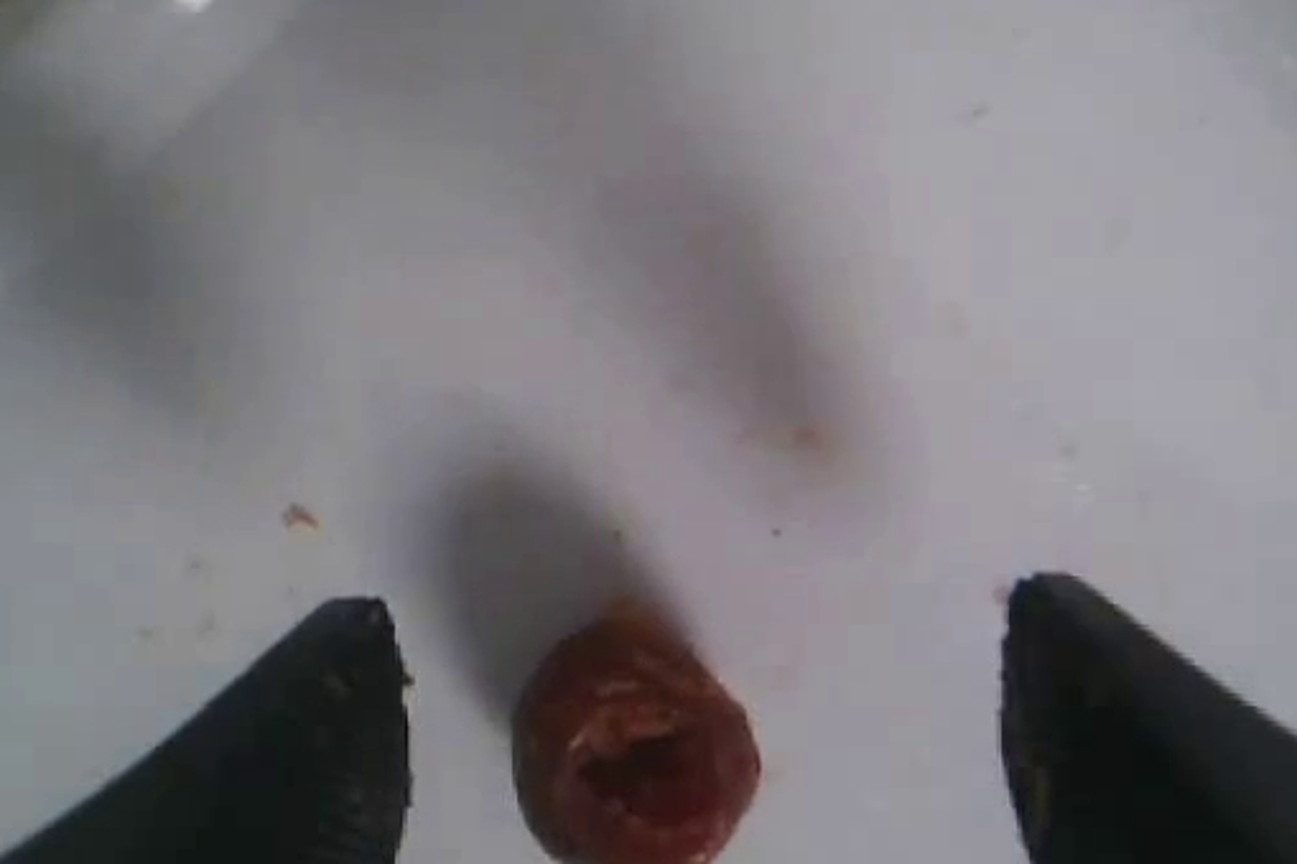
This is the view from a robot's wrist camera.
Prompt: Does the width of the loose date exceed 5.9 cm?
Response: no

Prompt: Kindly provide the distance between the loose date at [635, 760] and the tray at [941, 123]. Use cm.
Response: 7.6 cm

